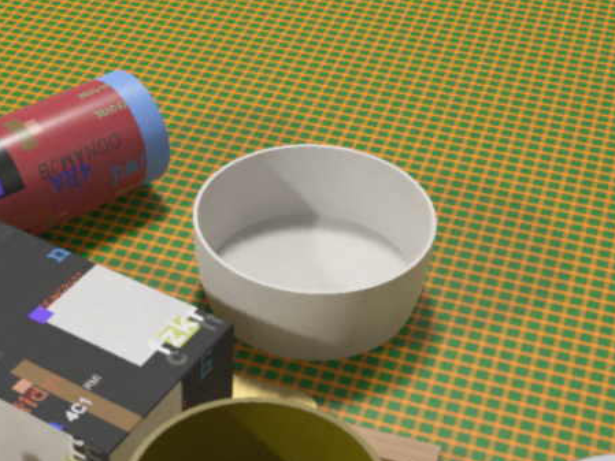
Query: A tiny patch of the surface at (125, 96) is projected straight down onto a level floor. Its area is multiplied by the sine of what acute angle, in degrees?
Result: 70
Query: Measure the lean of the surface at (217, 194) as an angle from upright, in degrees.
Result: 3
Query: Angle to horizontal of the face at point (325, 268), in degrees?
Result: 0
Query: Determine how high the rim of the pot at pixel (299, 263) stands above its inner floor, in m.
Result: 0.041
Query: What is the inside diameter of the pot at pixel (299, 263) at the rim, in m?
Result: 0.112
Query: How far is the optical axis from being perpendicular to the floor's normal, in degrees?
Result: 39
